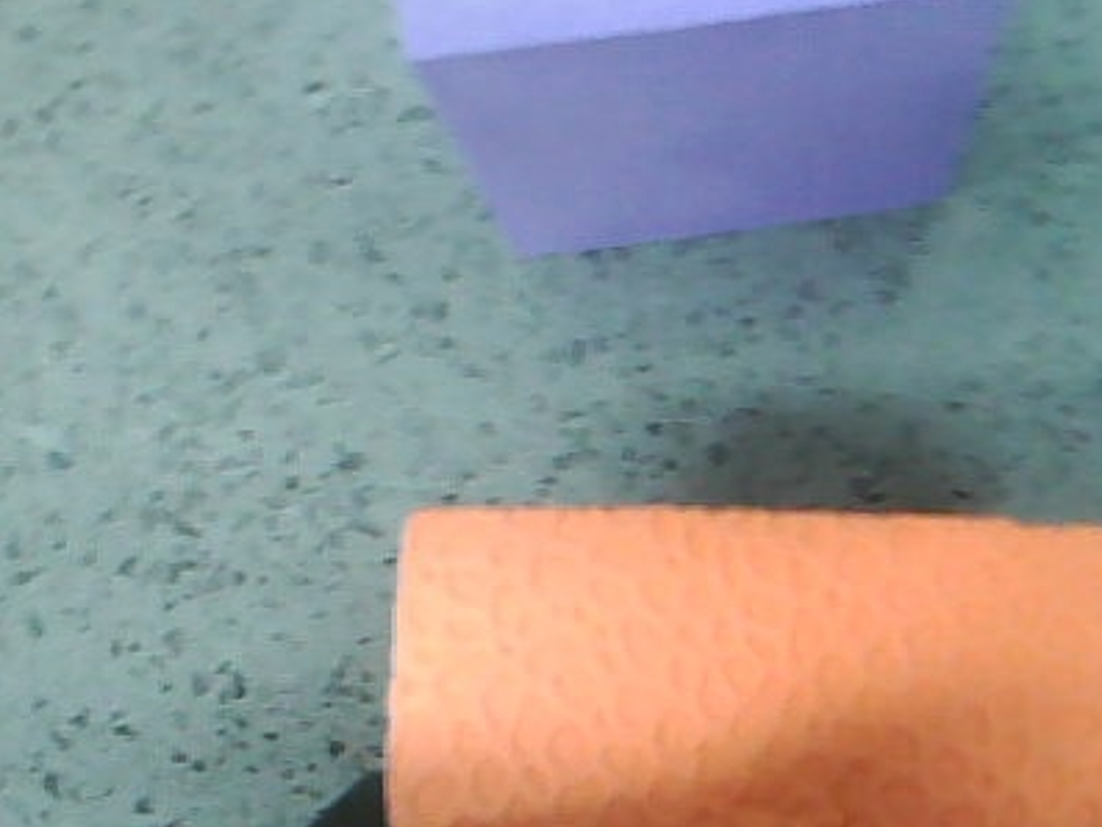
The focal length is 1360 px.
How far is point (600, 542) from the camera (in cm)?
10.7
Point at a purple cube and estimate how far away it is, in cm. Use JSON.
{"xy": [631, 92], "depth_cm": 14.3}
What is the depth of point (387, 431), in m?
0.187
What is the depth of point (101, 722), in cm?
18.3
